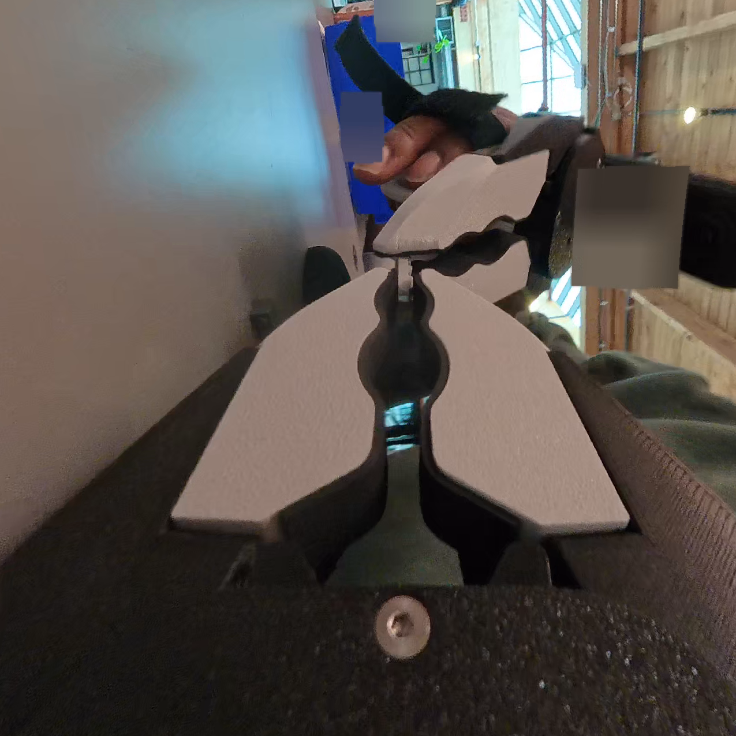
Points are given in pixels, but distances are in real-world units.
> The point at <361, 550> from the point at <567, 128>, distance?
22.0 cm
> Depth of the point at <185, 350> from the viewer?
14.3 cm
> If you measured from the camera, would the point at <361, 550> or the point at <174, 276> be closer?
the point at <174, 276>
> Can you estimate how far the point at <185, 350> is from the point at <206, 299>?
2.4 cm
